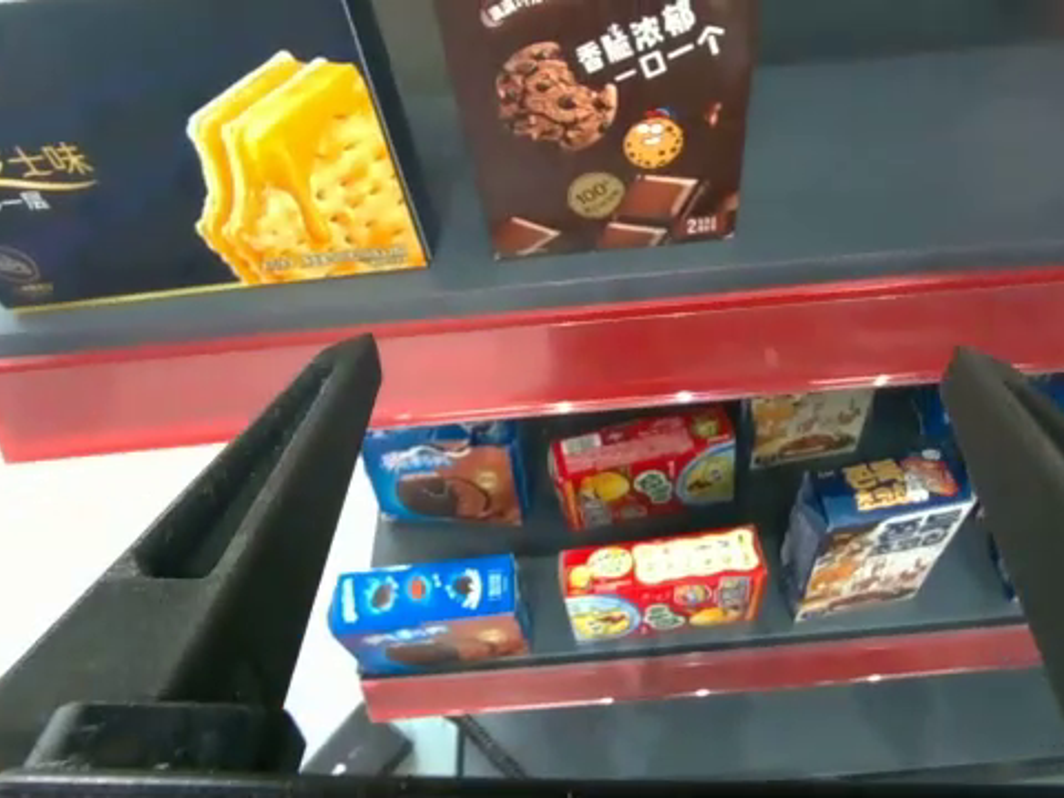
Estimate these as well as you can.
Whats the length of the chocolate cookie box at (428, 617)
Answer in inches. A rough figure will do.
I'd say 5 in.
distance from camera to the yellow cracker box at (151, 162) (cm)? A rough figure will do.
Depth: 23 cm.
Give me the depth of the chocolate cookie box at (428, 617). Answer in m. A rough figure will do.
It's about 0.50 m away.
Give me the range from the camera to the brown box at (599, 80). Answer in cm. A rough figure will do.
22 cm from the camera.
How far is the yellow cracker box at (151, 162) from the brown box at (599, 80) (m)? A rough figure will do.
Around 0.15 m.
